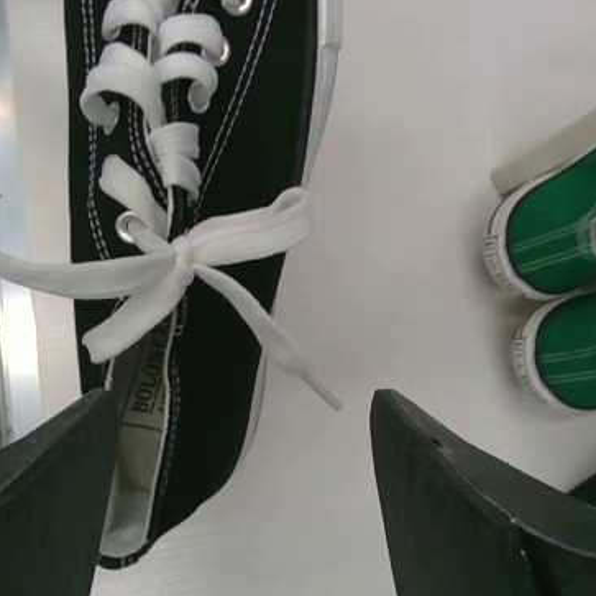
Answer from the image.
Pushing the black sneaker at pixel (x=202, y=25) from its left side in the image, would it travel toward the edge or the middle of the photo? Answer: the middle
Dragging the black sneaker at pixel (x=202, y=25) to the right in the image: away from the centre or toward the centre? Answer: toward the centre
